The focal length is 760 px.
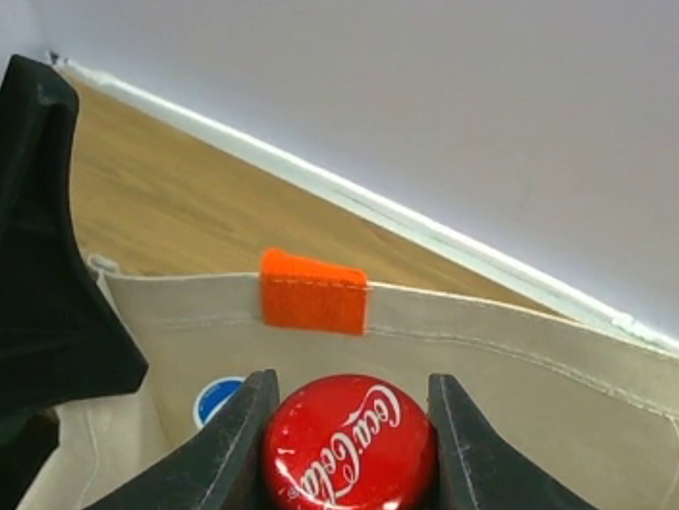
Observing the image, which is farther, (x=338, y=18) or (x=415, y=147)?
(x=415, y=147)

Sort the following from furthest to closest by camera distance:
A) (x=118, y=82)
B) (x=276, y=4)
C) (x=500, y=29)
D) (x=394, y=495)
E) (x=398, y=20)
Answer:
(x=118, y=82), (x=276, y=4), (x=398, y=20), (x=500, y=29), (x=394, y=495)

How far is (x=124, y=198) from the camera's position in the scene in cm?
65.2

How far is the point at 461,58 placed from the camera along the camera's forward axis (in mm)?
529

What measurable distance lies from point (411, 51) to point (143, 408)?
14.04 inches

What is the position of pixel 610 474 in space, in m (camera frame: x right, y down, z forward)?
(0.116, 0.093, 0.312)

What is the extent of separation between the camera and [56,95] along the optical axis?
18.1cm

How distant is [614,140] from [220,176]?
1.100ft

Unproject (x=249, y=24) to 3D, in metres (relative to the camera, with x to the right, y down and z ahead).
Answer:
(-0.071, -0.184, 0.621)

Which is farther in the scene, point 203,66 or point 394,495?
point 203,66

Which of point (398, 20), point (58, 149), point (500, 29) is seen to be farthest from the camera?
point (398, 20)

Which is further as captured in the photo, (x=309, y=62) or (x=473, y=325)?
(x=309, y=62)

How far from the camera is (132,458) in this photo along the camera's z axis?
27.2 cm

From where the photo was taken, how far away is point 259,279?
0.27m

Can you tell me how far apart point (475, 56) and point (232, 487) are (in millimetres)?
473

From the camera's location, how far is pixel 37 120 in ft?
0.59

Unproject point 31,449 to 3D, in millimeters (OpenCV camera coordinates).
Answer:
(-123, 78, 306)

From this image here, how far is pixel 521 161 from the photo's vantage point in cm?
55.8

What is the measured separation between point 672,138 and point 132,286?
0.36 metres

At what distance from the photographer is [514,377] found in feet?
0.97

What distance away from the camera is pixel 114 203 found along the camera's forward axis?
648 millimetres

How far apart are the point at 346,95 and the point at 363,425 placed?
0.53 metres
